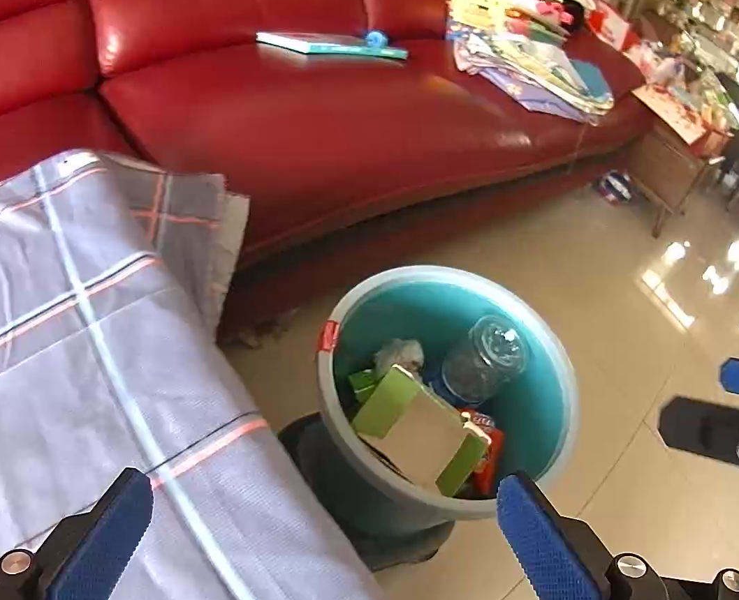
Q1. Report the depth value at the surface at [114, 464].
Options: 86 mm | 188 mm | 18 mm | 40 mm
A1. 188 mm

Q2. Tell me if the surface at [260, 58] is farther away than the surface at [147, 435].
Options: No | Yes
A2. Yes

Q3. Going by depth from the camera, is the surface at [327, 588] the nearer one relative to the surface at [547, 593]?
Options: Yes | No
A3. No

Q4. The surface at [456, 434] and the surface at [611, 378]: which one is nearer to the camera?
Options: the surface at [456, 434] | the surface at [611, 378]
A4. the surface at [456, 434]

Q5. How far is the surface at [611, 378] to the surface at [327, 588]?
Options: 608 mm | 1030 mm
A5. 1030 mm

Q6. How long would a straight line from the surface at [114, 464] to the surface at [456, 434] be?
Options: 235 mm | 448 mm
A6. 235 mm

